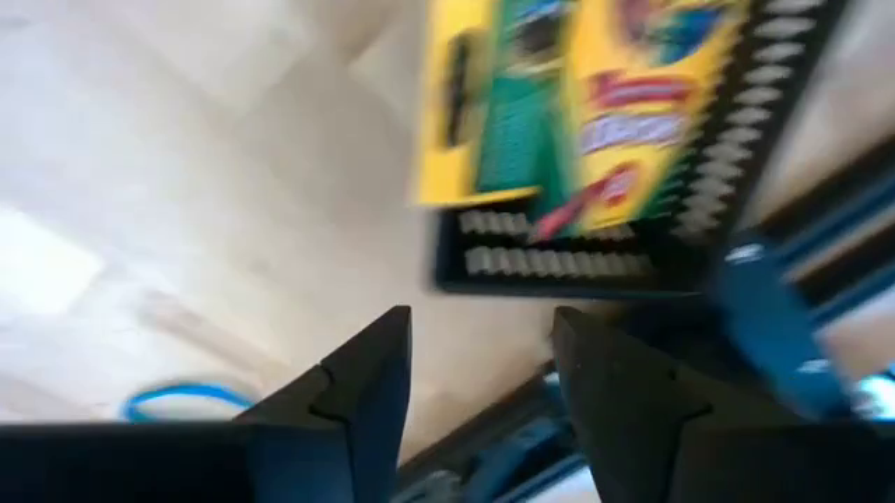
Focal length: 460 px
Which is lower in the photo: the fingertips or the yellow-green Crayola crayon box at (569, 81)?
The fingertips are lower in the photo.
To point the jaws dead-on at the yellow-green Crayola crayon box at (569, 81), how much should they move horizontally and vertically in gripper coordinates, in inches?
The gripper should go 1.1 inches to the right and 2.2 inches up.
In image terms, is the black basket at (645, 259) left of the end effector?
nope
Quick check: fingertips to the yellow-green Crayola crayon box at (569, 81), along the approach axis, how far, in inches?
Something like 2.1 inches.
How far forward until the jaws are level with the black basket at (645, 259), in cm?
Something like 8.5 centimetres.
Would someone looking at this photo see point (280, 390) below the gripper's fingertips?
Yep.
